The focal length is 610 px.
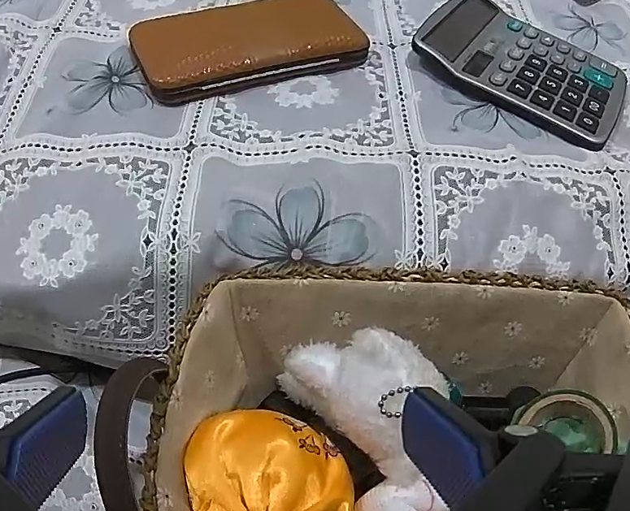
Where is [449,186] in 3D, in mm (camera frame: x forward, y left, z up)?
(304, -69, 35)

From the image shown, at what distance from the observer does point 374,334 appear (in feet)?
0.772

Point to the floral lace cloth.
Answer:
(298,223)

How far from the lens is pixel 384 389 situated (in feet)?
0.732

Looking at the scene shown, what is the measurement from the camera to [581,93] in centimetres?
36.7

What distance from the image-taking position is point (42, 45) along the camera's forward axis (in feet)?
1.223

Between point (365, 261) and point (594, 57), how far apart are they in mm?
269

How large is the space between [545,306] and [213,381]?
0.165 m

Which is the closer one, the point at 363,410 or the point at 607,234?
the point at 363,410

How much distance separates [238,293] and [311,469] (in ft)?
0.292

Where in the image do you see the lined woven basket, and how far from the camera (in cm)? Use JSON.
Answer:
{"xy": [209, 328], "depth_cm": 26.0}

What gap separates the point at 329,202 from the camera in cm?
29.2

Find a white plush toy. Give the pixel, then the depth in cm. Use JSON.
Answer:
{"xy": [371, 377], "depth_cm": 22.7}

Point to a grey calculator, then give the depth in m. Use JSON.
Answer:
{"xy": [522, 68], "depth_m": 0.373}

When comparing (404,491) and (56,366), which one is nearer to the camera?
(404,491)

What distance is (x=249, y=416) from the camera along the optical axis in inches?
9.35

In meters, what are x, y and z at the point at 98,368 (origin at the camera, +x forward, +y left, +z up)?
(0.304, 0.114, -0.061)

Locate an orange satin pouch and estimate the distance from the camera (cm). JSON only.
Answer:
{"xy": [270, 499], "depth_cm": 20.9}

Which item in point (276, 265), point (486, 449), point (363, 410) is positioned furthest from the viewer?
point (276, 265)

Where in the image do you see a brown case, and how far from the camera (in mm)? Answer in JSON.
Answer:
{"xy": [247, 45], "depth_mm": 359}

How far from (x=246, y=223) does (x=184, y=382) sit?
3.29 inches

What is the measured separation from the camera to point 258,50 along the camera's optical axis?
357 mm

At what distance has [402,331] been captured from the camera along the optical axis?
294 mm
